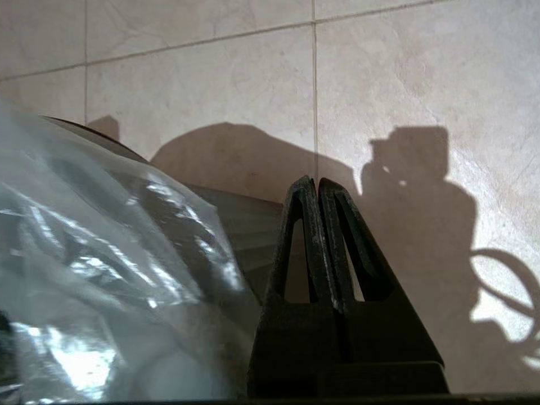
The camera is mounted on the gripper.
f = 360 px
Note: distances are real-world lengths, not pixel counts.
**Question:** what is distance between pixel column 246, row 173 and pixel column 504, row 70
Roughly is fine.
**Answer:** 26 cm

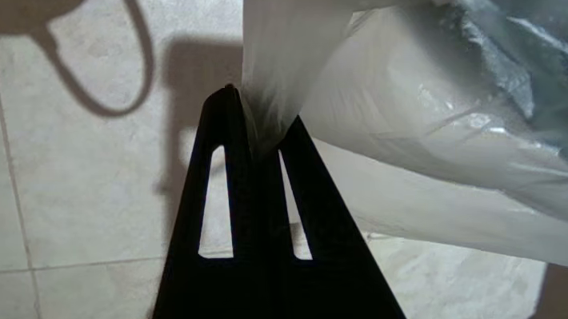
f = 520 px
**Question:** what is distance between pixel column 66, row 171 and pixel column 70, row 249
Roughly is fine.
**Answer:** 8 cm

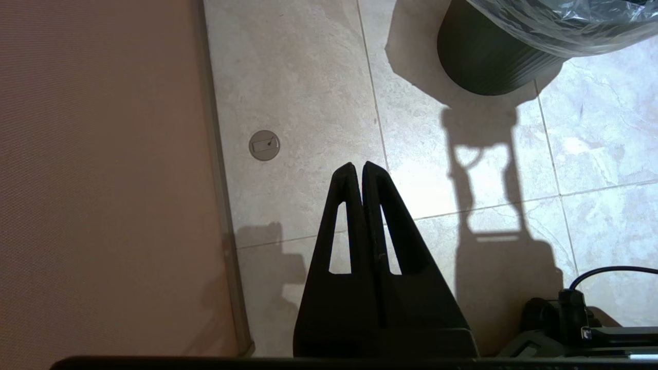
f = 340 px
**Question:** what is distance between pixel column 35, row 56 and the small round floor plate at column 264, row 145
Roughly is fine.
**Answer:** 39 cm

